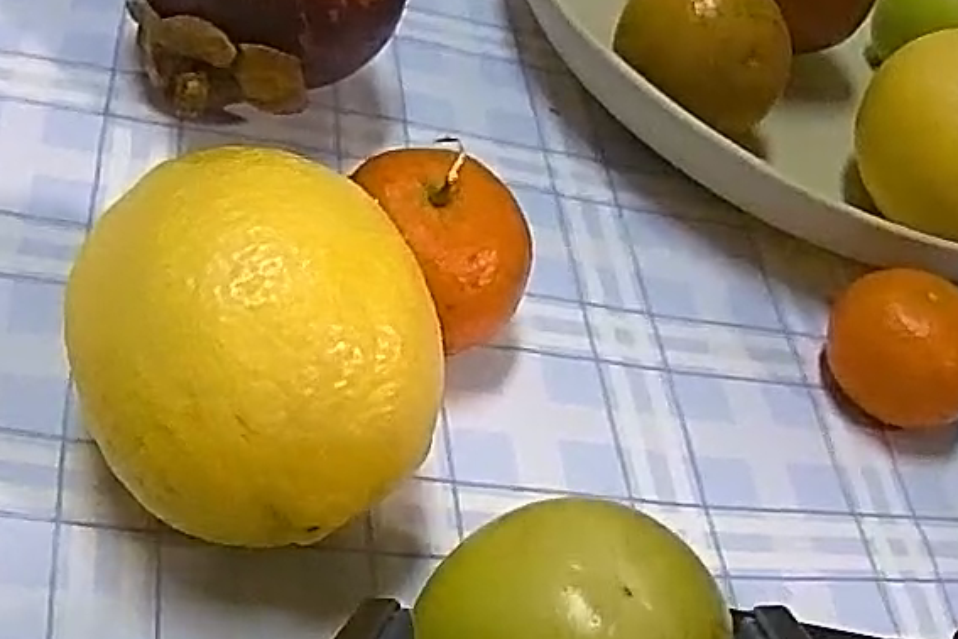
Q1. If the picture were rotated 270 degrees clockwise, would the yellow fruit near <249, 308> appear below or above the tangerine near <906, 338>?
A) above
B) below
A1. B) below

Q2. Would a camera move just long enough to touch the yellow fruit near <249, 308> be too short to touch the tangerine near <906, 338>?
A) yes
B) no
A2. A) yes

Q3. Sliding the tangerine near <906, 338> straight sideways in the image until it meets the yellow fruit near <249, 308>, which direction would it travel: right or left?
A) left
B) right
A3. A) left

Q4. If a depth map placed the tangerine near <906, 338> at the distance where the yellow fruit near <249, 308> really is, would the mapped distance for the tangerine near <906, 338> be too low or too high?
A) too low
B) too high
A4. A) too low

